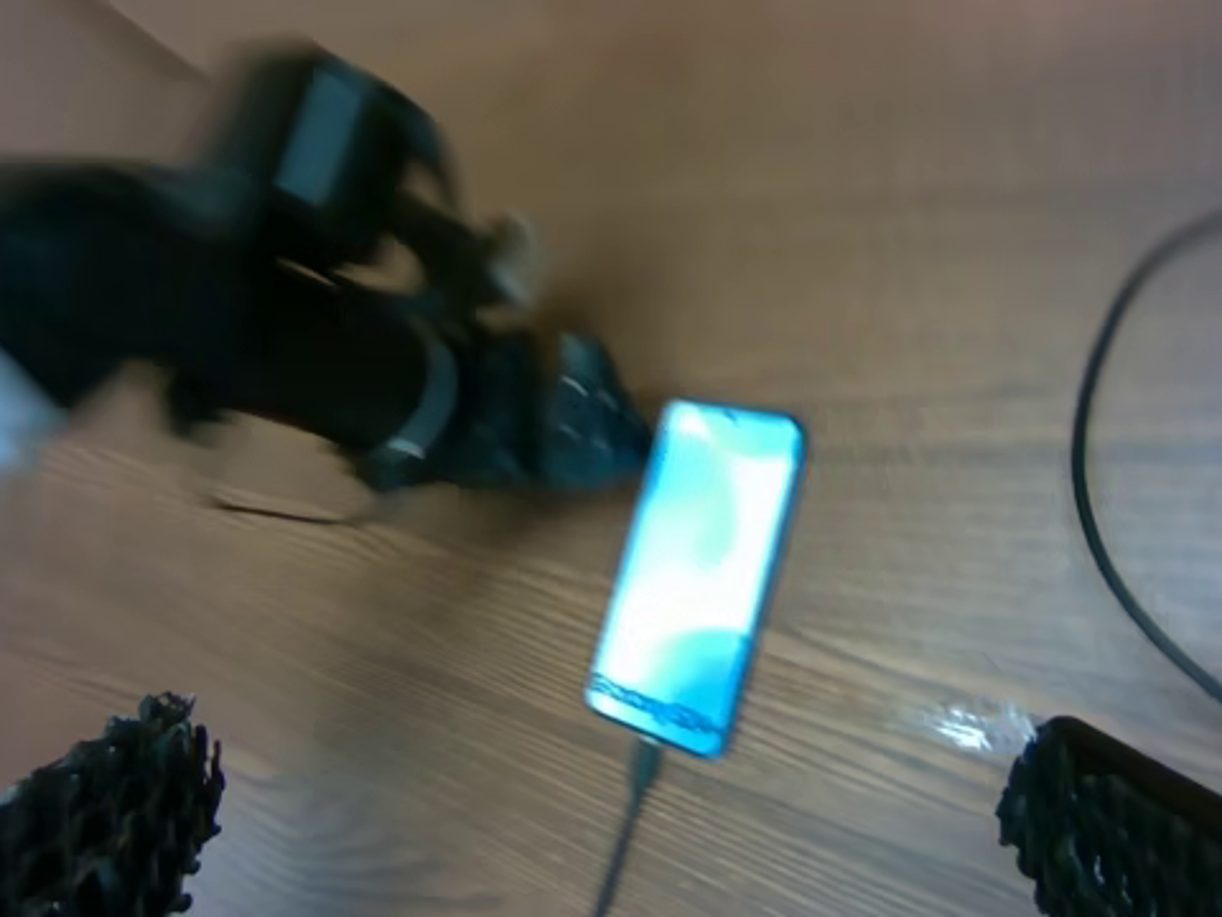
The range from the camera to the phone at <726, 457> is 0.397 m.
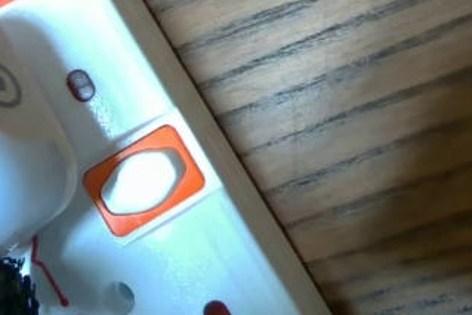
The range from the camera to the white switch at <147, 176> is 0.098 m.
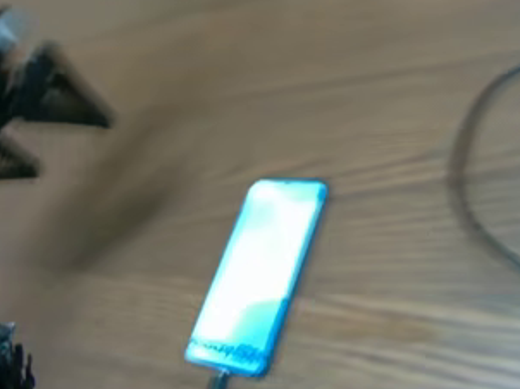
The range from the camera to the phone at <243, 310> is 0.421 m.
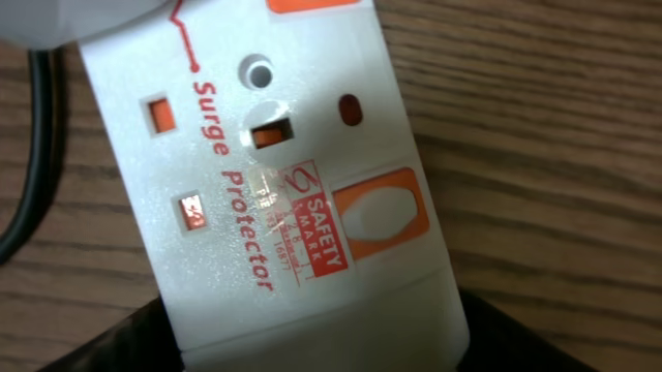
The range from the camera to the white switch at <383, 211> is 0.073 m.
